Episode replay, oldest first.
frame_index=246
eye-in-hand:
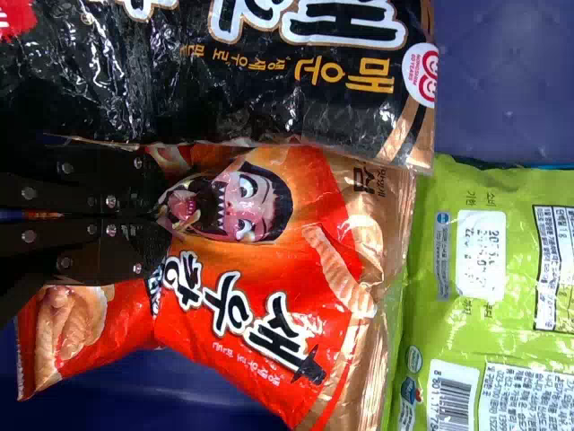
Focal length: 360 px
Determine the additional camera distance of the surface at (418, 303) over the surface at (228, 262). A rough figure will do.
~33 mm
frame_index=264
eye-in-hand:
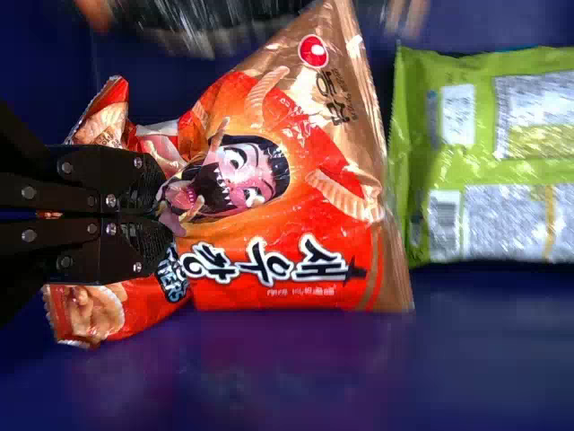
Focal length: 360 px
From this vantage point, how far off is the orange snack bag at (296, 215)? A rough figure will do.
~164 mm
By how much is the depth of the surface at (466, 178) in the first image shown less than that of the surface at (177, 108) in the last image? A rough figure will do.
90 mm
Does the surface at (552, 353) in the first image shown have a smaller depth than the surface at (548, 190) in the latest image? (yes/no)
Yes
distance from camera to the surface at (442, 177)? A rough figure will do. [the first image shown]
~178 mm
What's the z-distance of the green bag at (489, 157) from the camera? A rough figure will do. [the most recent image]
~206 mm
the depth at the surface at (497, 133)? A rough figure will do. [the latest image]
~204 mm
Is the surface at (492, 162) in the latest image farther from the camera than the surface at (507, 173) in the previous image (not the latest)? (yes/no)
Yes
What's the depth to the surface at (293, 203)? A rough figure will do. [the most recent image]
~163 mm
